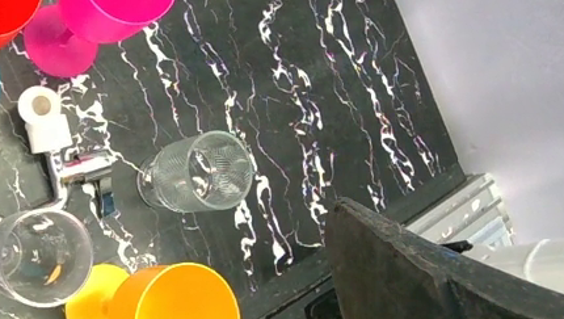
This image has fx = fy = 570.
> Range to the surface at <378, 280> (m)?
About 0.121 m
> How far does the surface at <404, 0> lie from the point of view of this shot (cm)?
About 85.5 cm
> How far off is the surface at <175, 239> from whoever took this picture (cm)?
About 57.4 cm
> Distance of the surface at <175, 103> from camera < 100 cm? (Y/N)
Y
